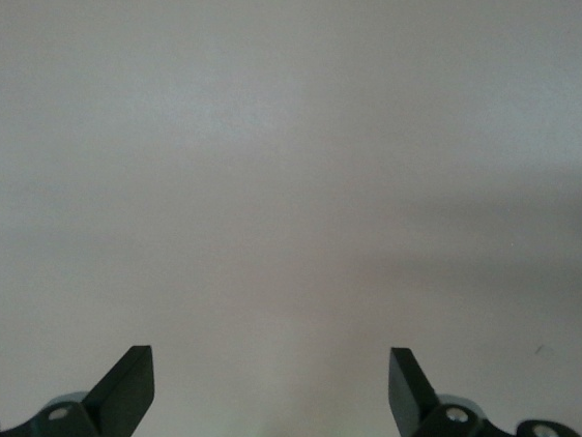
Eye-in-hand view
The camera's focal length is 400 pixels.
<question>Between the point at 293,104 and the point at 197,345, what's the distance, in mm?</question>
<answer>431 millimeters</answer>
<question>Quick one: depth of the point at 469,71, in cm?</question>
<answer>56.7 centimeters</answer>
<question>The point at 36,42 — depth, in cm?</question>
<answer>63.2 centimeters</answer>
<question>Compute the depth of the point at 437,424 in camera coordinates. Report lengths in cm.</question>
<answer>10.4 centimeters</answer>
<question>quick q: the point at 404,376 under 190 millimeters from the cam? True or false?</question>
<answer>true</answer>
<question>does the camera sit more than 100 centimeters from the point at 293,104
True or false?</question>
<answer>false</answer>
